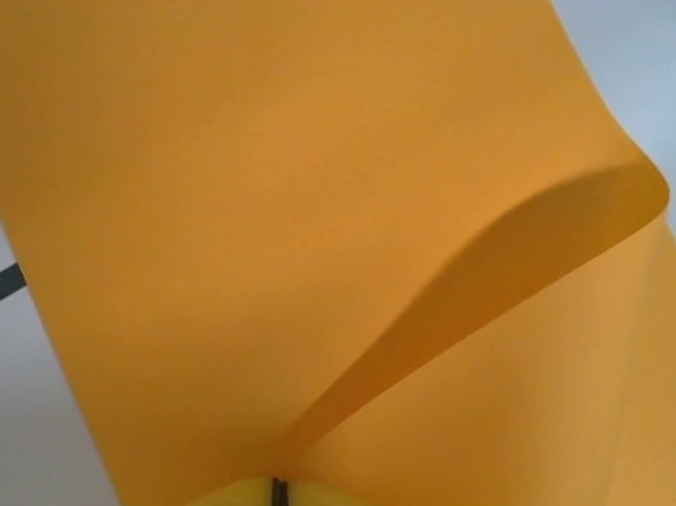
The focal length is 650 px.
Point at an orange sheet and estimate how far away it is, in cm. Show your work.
Pixel: (333, 216)
Edge pixels: (71, 384), (624, 135)
Apparent size = √((624 - 71)² + (384 - 135)²) = 606 px
Actual size ≈ 9.8 cm
Distance from the camera = focal length · actual size / apparent size = 650 · 9.8 / 606 = 10.5 cm
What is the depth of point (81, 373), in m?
0.10
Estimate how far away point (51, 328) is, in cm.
10.0
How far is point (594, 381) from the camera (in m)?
0.10
